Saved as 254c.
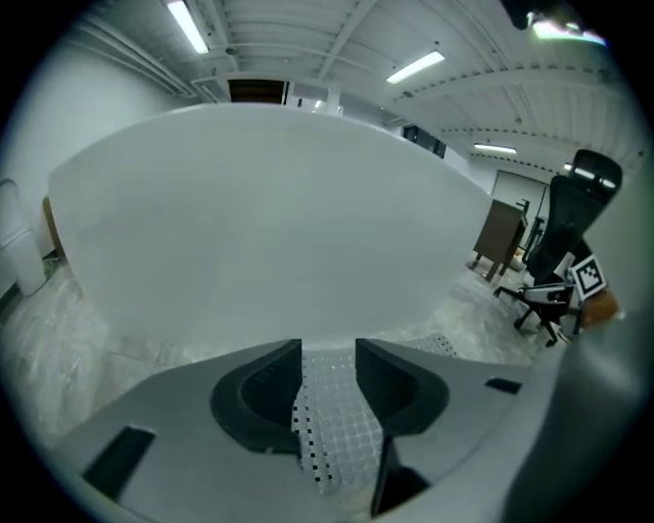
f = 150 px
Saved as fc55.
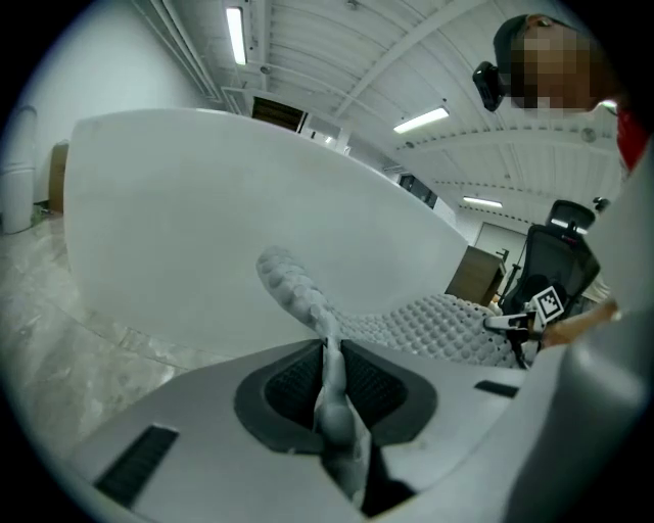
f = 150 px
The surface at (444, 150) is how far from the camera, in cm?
approx. 256.0 centimetres
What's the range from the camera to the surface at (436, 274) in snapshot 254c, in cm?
approx. 49.8 centimetres
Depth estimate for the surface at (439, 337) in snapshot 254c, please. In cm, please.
approx. 53.3 centimetres
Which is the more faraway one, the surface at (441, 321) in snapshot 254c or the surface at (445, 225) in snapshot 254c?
the surface at (441, 321) in snapshot 254c
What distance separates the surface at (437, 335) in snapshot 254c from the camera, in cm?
approx. 54.1 centimetres
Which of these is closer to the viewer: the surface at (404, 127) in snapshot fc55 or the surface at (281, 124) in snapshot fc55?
the surface at (404, 127) in snapshot fc55
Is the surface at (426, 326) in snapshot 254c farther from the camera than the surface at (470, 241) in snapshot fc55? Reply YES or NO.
NO
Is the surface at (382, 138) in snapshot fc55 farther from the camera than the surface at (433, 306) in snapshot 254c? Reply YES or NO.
YES
